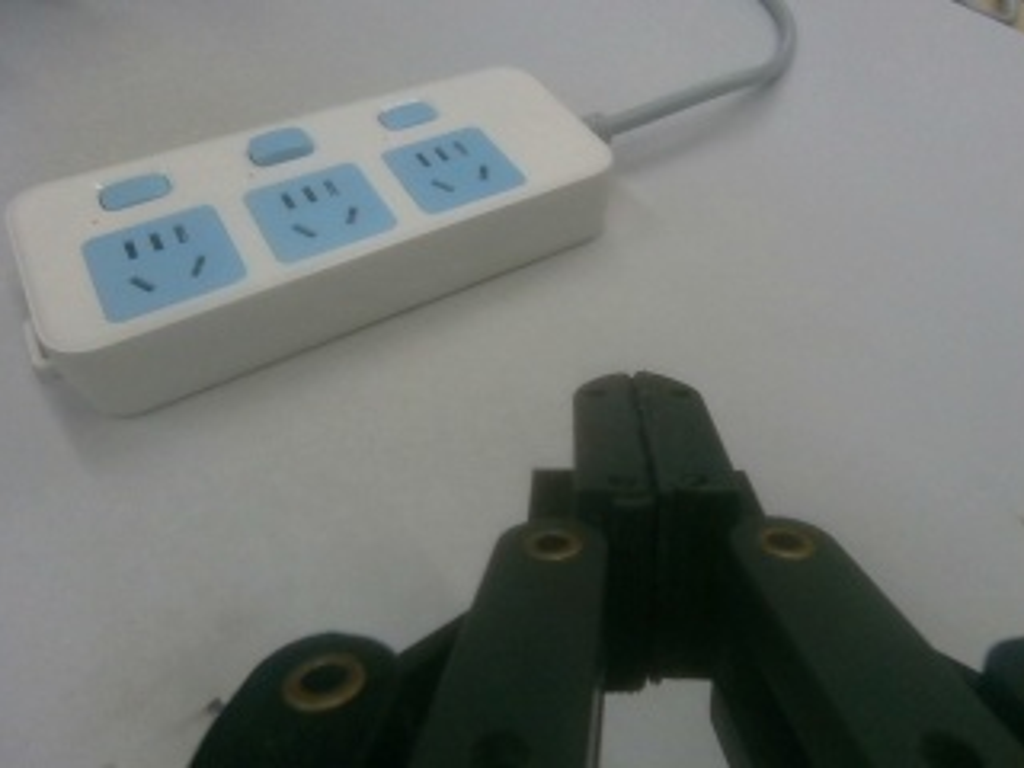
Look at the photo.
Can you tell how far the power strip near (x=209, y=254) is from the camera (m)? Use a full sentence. The camera is separated from the power strip near (x=209, y=254) by 0.183 m.
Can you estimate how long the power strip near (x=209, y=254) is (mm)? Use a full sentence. At its longest, the power strip near (x=209, y=254) measures roughly 162 mm.
